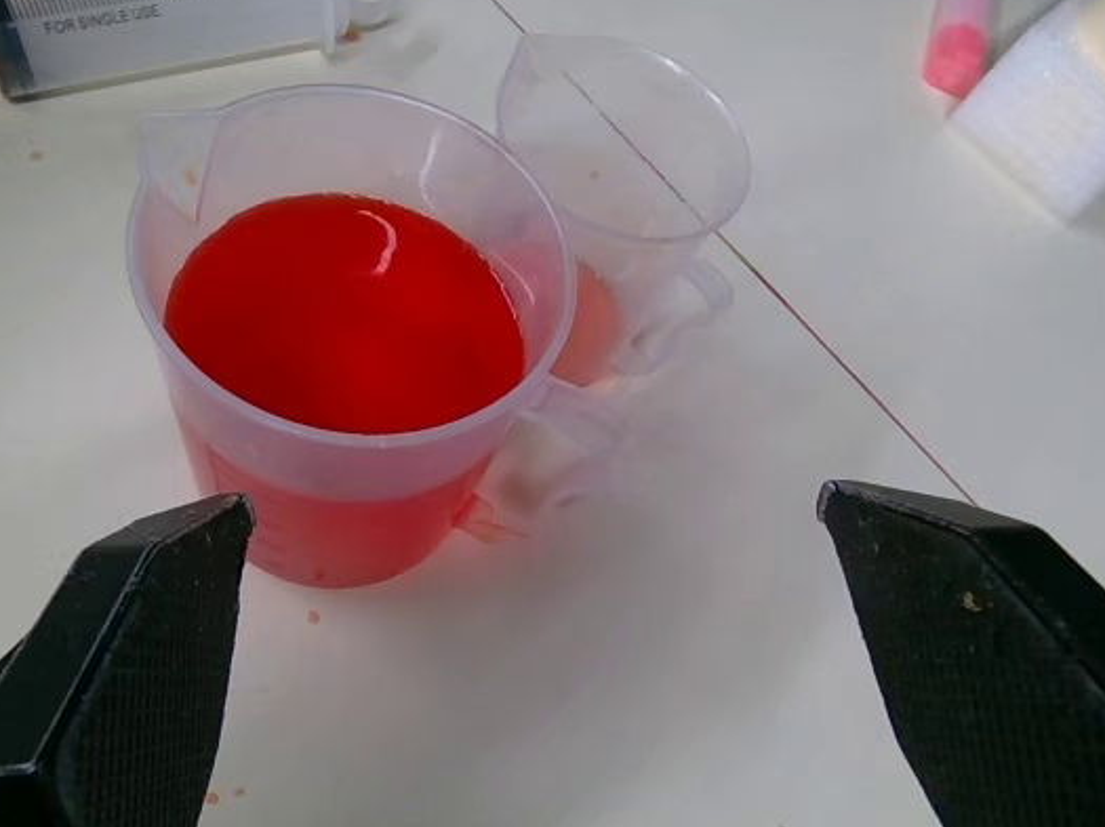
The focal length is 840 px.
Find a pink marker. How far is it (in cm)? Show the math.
Position in the image: (960, 32)
Endpoints: (932, 26), (988, 35)
Apparent span = sqrt((988 - 932)**2 + (35 - 26)**2) = 57 px
True span ~ 2.8 cm
Depth = focal length * true span / apparent span = 840 * 2.8 / 57 = 41.3 cm
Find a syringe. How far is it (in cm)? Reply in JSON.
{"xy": [53, 32], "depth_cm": 27.0}
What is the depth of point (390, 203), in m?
0.21
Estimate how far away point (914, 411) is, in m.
0.32
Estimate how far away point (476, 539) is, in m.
0.25
